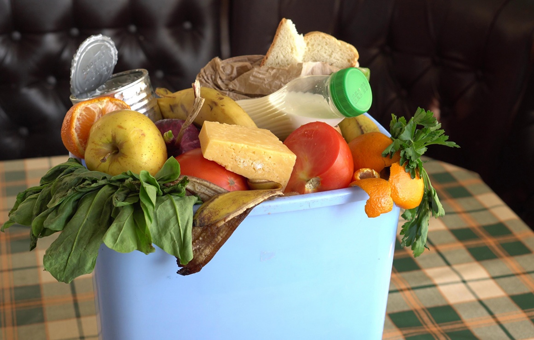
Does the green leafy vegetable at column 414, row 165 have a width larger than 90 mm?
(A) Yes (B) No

(B)

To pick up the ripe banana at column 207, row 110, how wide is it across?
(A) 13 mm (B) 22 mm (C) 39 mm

(C)

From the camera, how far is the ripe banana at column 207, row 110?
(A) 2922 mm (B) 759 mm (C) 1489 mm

(B)

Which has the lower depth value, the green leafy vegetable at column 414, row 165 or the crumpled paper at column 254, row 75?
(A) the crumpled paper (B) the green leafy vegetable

(B)

